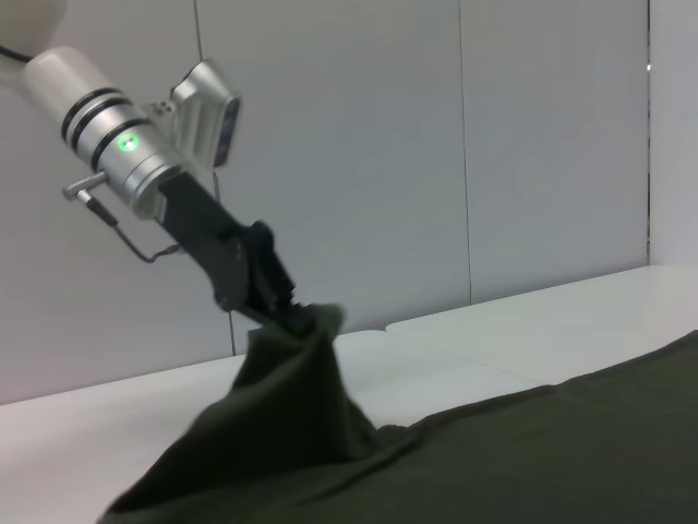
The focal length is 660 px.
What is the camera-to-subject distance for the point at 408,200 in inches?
36.77

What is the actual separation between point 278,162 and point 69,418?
0.38 meters

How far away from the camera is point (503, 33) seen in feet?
3.20

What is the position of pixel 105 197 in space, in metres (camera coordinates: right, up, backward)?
(-0.276, 0.074, -0.735)

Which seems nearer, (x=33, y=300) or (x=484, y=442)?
(x=484, y=442)

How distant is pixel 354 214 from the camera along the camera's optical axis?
89.3cm

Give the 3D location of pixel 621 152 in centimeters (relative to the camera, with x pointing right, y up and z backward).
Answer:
(44.8, 18.9, -112.3)

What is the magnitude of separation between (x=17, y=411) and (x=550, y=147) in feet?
2.69

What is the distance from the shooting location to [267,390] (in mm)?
483

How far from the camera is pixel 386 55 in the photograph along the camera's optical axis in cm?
88.6

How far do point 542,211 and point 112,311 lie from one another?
2.183 ft

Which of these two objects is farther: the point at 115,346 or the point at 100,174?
the point at 115,346

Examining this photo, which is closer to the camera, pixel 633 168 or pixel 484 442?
pixel 484 442

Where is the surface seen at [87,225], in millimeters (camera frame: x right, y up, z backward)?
(-294, 43, -732)

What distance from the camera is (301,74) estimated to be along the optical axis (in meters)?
0.83

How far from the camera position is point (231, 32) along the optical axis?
2.560 feet

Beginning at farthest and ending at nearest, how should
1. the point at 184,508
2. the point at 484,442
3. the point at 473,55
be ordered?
the point at 473,55, the point at 484,442, the point at 184,508

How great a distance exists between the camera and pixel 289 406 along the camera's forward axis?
0.49 meters

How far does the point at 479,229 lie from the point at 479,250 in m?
0.03

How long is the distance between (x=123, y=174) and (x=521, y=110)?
27.14 inches

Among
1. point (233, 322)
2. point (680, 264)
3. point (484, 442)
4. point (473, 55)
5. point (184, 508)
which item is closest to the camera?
point (184, 508)

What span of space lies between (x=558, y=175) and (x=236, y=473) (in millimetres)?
777

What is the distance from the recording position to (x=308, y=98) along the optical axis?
2.751 ft
